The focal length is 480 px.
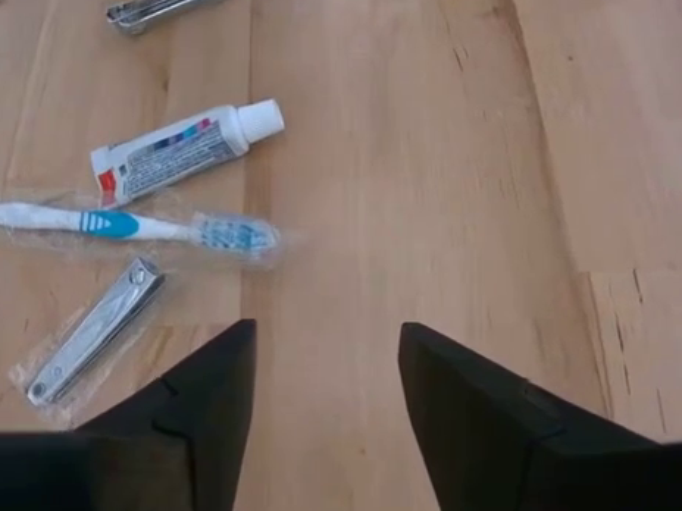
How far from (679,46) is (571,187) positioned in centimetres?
8.8

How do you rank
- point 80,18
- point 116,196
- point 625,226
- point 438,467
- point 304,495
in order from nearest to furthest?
point 438,467 → point 304,495 → point 625,226 → point 116,196 → point 80,18

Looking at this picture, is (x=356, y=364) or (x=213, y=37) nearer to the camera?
(x=356, y=364)

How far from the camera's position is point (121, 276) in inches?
8.03

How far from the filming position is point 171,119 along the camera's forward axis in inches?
9.73

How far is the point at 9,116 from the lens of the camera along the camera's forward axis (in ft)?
0.85

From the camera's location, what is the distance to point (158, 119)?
248 mm

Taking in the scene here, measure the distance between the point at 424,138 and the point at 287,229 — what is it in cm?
7.7

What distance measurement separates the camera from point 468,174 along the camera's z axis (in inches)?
8.63

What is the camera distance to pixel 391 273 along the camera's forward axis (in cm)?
20.6

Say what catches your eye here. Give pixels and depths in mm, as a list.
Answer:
- wrapped toothbrush [128, 223]: 216 mm

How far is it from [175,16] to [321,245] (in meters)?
0.17

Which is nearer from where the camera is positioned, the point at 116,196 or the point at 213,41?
the point at 116,196

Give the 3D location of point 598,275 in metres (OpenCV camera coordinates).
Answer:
(0.101, 0.008, 0.199)

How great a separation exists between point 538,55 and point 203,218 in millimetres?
176

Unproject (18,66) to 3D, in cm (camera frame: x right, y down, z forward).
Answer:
(-19.8, -11.7, 27.4)

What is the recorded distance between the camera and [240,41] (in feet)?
0.85

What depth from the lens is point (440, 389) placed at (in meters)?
0.09
